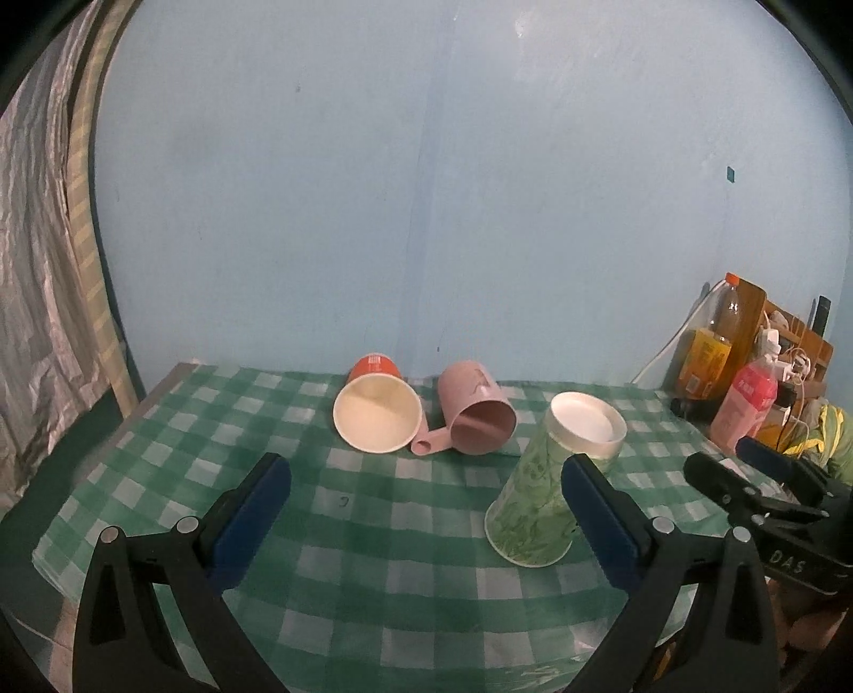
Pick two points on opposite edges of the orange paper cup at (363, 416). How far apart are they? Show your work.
Physical span ≈ 8.8 cm
Opposite edges: (339, 435), (407, 384)
Span in pixels = sqrt((407 - 339)^2 + (435 - 384)^2) = 85 px
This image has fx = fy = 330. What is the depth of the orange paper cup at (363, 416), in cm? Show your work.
Distance from the camera = focal length * physical span / span in pixels = 330 * 8.8 / 85 = 34.2 cm
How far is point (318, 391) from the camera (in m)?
0.417
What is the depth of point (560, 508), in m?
0.196
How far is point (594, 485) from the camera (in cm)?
8.3
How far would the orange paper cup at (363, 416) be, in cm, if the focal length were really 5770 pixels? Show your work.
Distance from the camera = focal length * physical span / span in pixels = 5770 * 8.8 / 85 = 597.4 cm
